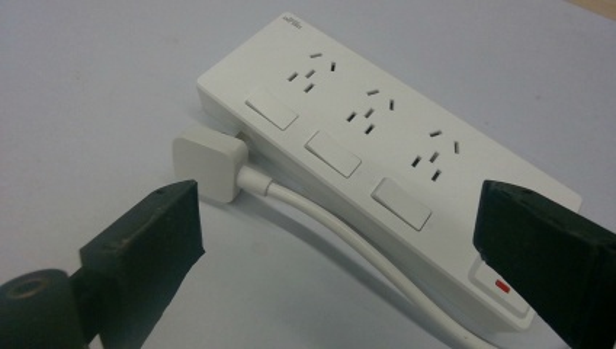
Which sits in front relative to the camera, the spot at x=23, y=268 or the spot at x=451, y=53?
spot at x=23, y=268
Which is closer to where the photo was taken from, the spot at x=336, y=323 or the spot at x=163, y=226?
spot at x=163, y=226
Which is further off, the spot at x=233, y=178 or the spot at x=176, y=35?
spot at x=176, y=35
